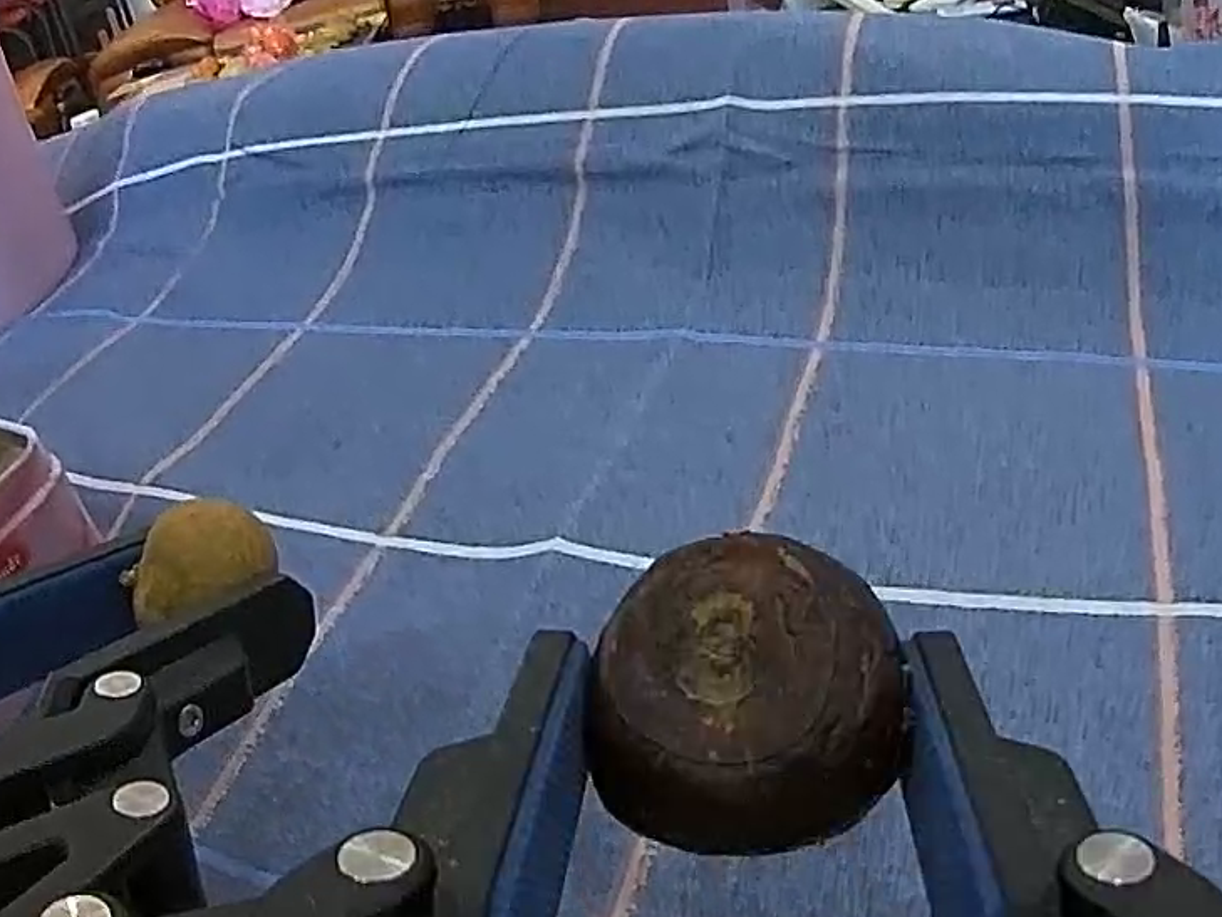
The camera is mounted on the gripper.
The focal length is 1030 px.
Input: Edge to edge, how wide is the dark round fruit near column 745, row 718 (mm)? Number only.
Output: 34
